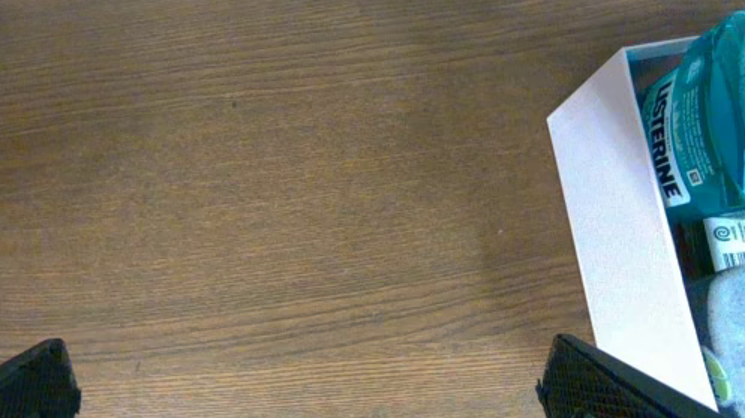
Q1. I'm trying to aim at the bottle near (717,108) — tell me the sideways and up/down shift. Tell me briefly.
A1. Adjust 6.0 in right and 0.8 in up.

Q2. how far do I still have to push forward to be even with the bottle near (717,108)
Tell me briefly.
A2. 4.1 in ahead.

